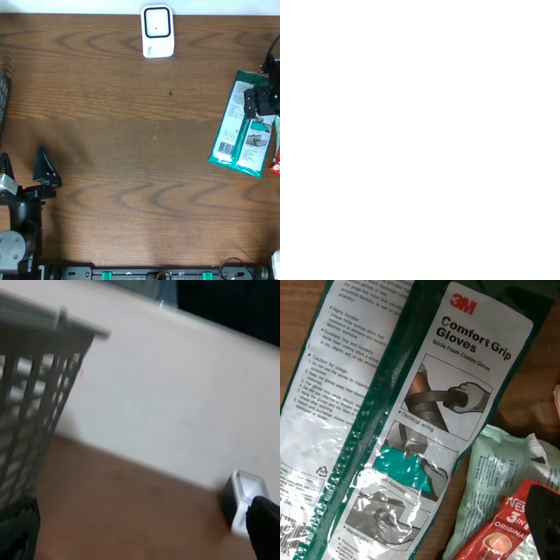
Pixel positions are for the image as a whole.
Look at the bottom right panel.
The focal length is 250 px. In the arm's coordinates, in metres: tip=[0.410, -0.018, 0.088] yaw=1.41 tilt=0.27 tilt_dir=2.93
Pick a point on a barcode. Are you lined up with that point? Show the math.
Barcode: at (290, 533)
Where the gripper would land: (391, 451)
Gap right in the image ~ -0.076 m
Gap up in the image ~ -0.065 m
Image right, in the arm's axes = (cos(yaw), sin(yaw)) = (cos(1.41), sin(1.41)) = (0.160, 0.987)
Image up, in the arm's axes = (-sin(yaw), cos(yaw)) = (-0.987, 0.160)
Move = gap right * image right + gap up * image up = -0.076 * (0.160, 0.987) + (-0.065) * (-0.987, 0.160) = (0.052, -0.085) m
New position = tip + move = (0.410, -0.018) + (0.052, -0.085) = (0.462, -0.103) m
Distance to move = sqrt(0.052**2 + (-0.085)**2) = 0.100 m
Lined up (within 0.02 m)? 0.100 >= 0.02, so no
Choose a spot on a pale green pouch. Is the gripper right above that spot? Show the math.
Pale green pouch: at (512, 483)
Where the gripper would land: (391, 451)
Gap right in the image ~ 0.080 m
Gap up in the image ~ -0.018 m
Image right, in the arm's axes = (cos(yaw), sin(yaw)) = (cos(1.41), sin(1.41)) = (0.160, 0.987)
Image up, in the arm's axes = (-sin(yaw), cos(yaw)) = (-0.987, 0.160)
Move = gap right * image right + gap up * image up = 0.080 * (0.160, 0.987) + (-0.018) * (-0.987, 0.160) = (0.031, 0.076) m
New position = tip + move = (0.410, -0.018) + (0.031, 0.076) = (0.441, 0.058) m
Distance to move = sqrt(0.031**2 + 0.076**2) = 0.082 m
Lined up (within 0.02 m)? 0.082 >= 0.02, so no
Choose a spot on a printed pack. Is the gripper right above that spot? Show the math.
Printed pack: at (458, 396)
Where the gripper would land: (391, 451)
Gap right in the image ~ 0.042 m
Gap up in the image ~ 0.038 m
Image right, in the arm's axes = (cos(yaw), sin(yaw)) = (cos(1.41), sin(1.41)) = (0.160, 0.987)
Image up, in the arm's axes = (-sin(yaw), cos(yaw)) = (-0.987, 0.160)
Move = gap right * image right + gap up * image up = 0.042 * (0.160, 0.987) + 0.038 * (-0.987, 0.160) = (-0.031, 0.048) m
New position = tip + move = (0.410, -0.018) + (-0.031, 0.048) = (0.379, 0.030) m
Distance to move = sqrt((-0.031)**2 + 0.048**2) = 0.057 m
Lined up (within 0.02 m)? 0.057 >= 0.02, so no
